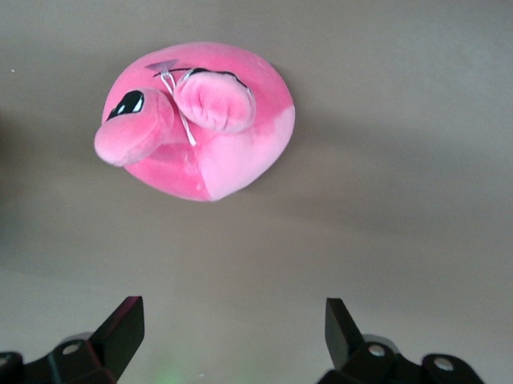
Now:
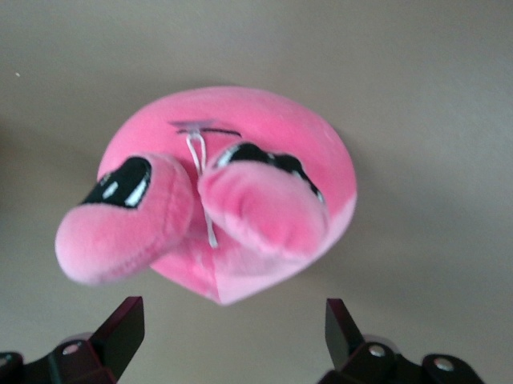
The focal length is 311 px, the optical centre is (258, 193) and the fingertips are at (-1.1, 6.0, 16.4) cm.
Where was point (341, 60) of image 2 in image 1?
[266, 9]
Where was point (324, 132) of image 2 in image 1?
[257, 62]
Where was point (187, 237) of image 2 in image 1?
[174, 142]
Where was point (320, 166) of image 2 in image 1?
[254, 82]
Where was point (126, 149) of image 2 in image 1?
[122, 91]
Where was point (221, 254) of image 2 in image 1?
[200, 149]
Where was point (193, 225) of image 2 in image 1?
[176, 130]
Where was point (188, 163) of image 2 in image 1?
[165, 91]
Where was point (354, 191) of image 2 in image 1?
[291, 105]
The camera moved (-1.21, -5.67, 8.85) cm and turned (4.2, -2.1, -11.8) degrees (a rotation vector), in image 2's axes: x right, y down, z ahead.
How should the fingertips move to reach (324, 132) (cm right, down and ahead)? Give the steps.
In image 1: (257, 62)
Lens distortion: small
Corrected for the turn = (257, 62) rotated by (-4.2, 2.1, 11.8) degrees = (292, 91)
Shift in y = 91 - 132 = -41 px
Pixels from centre = 91 - 193 = -102 px
Depth = (focal length × move down - pixels from centre × move ahead) / shift = (311 × (-5.67) - (-102) × 8.85) / (-41) = (-1763.37 - (-902.7)) / (-41) = -860.67 / (-41) = 21.0 cm
Right of the camera = (x - centre x) × depth / focal length = (324 - 258) × 21.0 / 311 = 4.5 cm
Down from the camera = (y - centre y) × depth / focal length = (132 - 193) × 21.0 / 311 = -4.1 cm
Offset = (right, down, depth) - fingertips = (4.5, -4.1, 21.0) - (-1.1, 6.0, 16.4) = (5.6, -10.1, 4.6) cm
Would the fingertips close on that exact spot? no
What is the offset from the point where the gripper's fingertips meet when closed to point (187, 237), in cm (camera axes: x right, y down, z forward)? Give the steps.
In image 1: (174, 142)
Lens distortion: small
Corrected for the turn = (174, 142) rotated by (-4.2, 2.1, 11.8) degrees = (197, 151)
Shift in y = 151 - 237 = -86 px
Pixels from centre = 151 - 193 = -42 px
Depth = (focal length × move down - pixels from centre × move ahead) / shift = (311 × (-5.67) - (-42) × 8.85) / (-86) = (-1763.37 - (-371.7)) / (-86) = -1391.67 / (-86) = 16.2 cm
Right of the camera = (x - centre x) × depth / focal length = (187 - 258) × 16.2 / 311 = -3.7 cm
Down from the camera = (y - centre y) × depth / focal length = (237 - 193) × 16.2 / 311 = 2.3 cm
Offset = (right, down, depth) - fingertips = (-3.7, 2.3, 16.2) - (-1.1, 6.0, 16.4) = (-2.6, -3.7, -0.2) cm
Would the fingertips close on that exact spot? no
